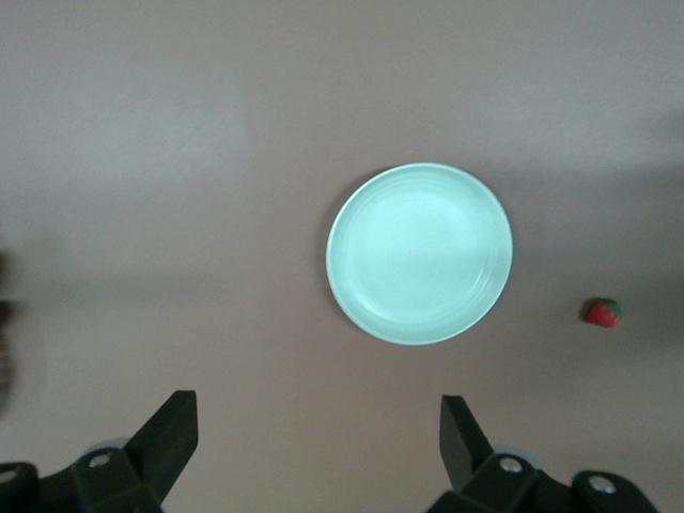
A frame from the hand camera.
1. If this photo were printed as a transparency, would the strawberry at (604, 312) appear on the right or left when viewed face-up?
Right.
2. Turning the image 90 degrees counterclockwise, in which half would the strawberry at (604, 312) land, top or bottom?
Top.
